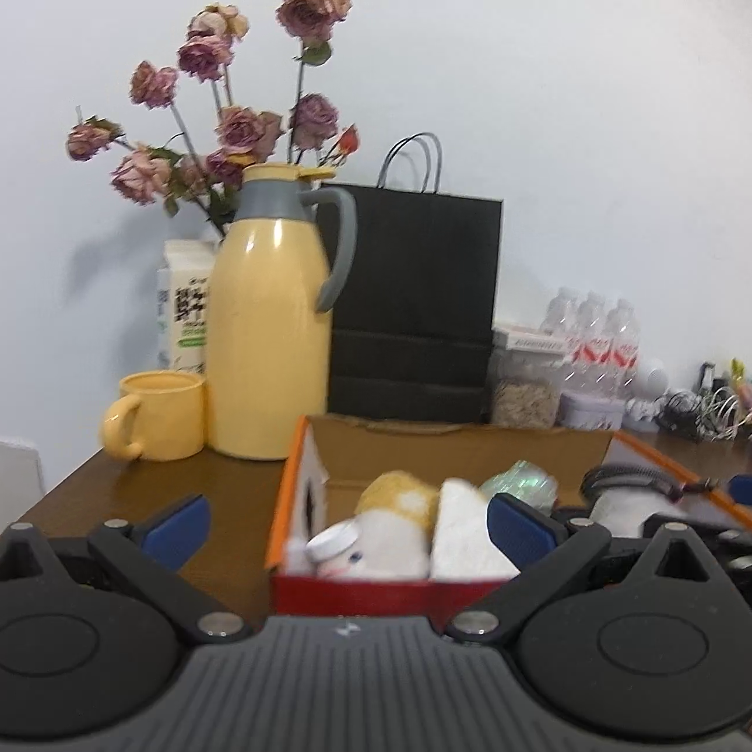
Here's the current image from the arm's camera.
To nest the yellow mug at <155, 422> onto the white cap at <334, 540>, which horizontal direction must the yellow mug at <155, 422> move as the camera sees it: right or left?

right

Would the yellow mug at <155, 422> lead if the white cap at <334, 540> and the yellow mug at <155, 422> got reeled in toward the camera together?

no

To push the white cap at <334, 540> away from the yellow mug at <155, 422>, should I put my hand on the right or left side of the white cap at <334, 540>, as seen from the camera?

left

With y pointing up, when moving the mouse from the white cap at <334, 540> to the yellow mug at <155, 422>, is the vertical offset negative or positive?

positive

If you ran a tape measure from the lens to each object, which of the yellow mug at <155, 422> or the white cap at <334, 540> would give the larger reading?

the yellow mug

